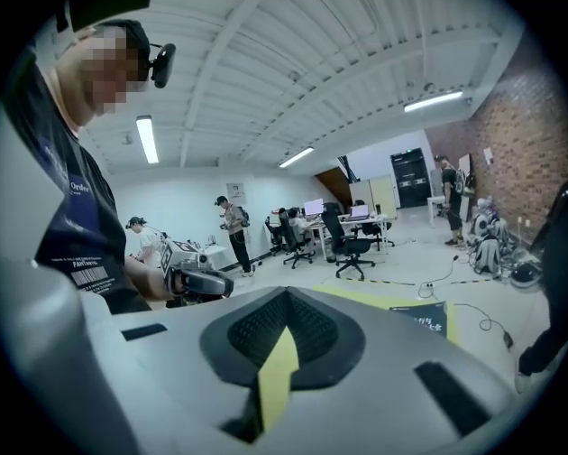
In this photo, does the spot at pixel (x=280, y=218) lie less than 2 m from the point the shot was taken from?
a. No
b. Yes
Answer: a
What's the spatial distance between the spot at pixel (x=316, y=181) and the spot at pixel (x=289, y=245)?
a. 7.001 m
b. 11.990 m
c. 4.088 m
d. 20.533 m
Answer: c
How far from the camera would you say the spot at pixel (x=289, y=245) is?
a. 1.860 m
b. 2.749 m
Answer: b
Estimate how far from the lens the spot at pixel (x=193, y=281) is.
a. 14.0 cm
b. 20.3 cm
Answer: b
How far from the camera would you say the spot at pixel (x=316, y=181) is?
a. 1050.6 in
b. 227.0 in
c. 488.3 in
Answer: b
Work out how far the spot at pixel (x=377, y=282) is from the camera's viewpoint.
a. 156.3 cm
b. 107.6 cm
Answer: a
